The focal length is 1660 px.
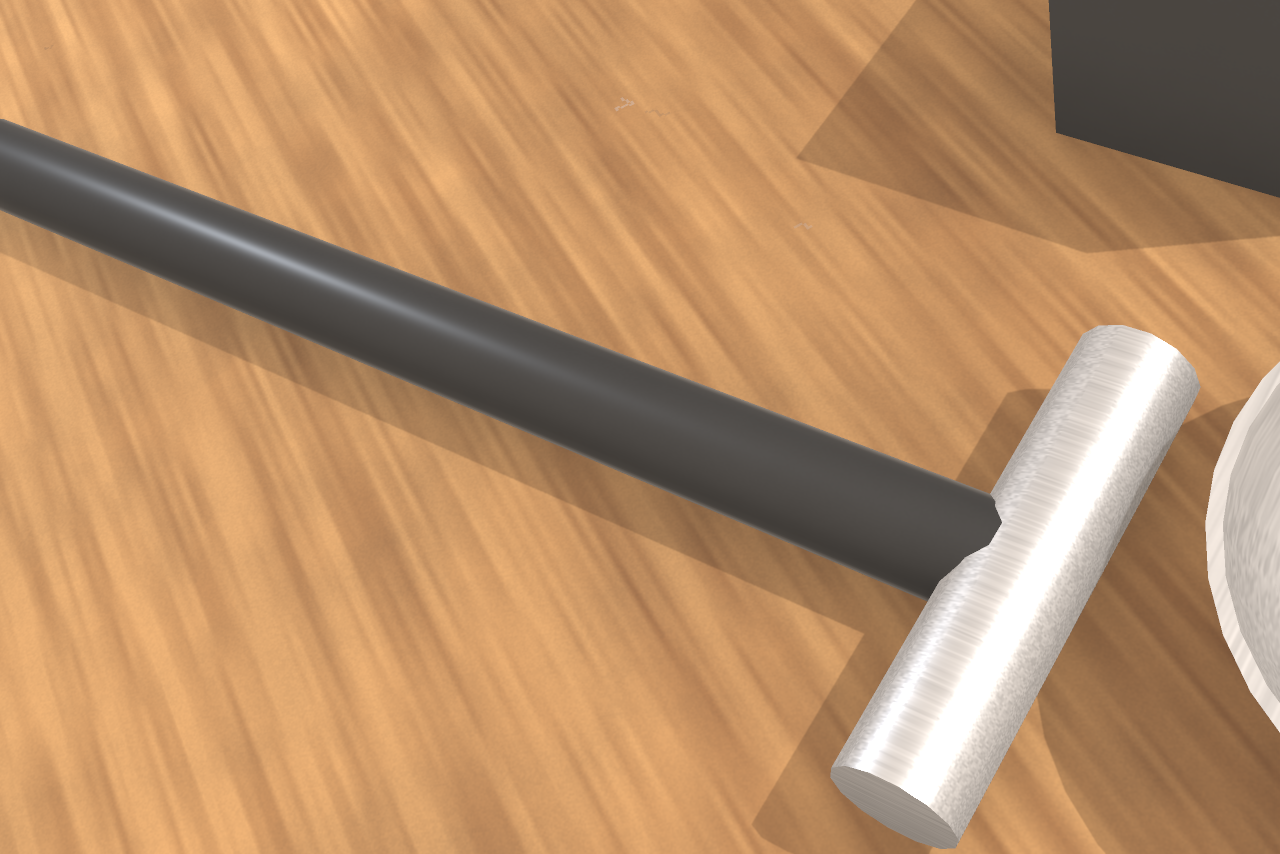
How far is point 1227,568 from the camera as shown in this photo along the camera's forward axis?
0.298 meters

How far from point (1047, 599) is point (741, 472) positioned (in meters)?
0.069

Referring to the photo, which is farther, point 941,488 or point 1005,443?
point 1005,443

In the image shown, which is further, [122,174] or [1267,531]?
[122,174]

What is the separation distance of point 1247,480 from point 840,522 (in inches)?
3.07

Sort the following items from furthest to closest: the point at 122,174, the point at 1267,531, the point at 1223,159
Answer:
the point at 122,174
the point at 1223,159
the point at 1267,531

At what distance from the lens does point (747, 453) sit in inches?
13.72

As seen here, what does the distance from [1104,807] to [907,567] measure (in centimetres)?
5.8

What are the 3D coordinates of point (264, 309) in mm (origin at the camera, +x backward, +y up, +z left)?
(-420, 30, 95)

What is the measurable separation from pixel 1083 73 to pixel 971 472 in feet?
0.332

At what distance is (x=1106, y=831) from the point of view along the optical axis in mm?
311

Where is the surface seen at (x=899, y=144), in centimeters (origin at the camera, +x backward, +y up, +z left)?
(-42.2, 7.2, -6.6)

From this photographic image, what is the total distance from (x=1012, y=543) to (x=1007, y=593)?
0.011 metres

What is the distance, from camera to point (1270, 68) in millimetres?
355

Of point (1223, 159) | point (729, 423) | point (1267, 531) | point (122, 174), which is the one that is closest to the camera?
point (1267, 531)

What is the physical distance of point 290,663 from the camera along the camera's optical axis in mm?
377

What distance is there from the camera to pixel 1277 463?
0.319 meters

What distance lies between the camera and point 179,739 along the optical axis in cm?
37.2

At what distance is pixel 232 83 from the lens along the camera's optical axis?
19.73 inches

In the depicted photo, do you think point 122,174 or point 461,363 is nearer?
point 461,363

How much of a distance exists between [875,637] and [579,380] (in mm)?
86

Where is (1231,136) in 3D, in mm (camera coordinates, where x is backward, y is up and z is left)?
(-377, 66, -134)

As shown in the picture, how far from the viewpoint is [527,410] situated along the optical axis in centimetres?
37.7
